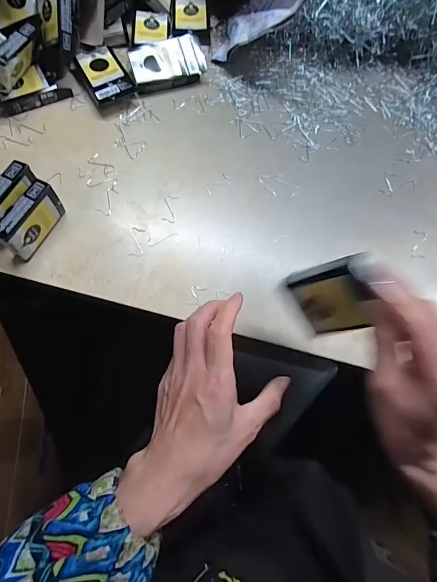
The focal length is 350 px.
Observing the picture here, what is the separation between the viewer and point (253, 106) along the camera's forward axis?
0.453 m

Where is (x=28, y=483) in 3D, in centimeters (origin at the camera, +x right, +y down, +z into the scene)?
(-28.6, 27.8, 54.3)

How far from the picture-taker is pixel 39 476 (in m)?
0.600

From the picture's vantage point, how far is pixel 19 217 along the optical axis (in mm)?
319

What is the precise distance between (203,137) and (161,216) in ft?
0.422

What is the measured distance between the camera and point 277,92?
46.2 centimetres

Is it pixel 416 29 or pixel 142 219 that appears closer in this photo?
pixel 142 219

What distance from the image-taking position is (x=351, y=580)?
1.601 ft

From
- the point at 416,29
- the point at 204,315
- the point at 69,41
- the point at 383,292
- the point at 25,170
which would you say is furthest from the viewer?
the point at 416,29

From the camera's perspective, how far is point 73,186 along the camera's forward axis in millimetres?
395

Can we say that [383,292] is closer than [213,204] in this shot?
Yes

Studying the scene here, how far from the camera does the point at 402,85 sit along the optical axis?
0.490 metres

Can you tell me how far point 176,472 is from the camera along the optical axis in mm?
273

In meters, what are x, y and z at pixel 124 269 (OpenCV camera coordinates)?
(-0.103, -0.027, 0.374)

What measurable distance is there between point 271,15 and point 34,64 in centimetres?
31.3

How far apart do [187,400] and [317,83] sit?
0.450 m

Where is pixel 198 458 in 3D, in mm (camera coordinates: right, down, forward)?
(-16, 116, 271)

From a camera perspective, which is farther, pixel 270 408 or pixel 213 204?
pixel 213 204

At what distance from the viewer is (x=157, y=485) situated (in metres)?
0.274

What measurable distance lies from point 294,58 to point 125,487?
555 mm

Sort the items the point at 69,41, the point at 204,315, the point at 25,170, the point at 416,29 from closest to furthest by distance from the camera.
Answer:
1. the point at 204,315
2. the point at 25,170
3. the point at 69,41
4. the point at 416,29

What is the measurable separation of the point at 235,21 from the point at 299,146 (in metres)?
0.202

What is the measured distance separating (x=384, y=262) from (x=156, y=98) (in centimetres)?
35.3
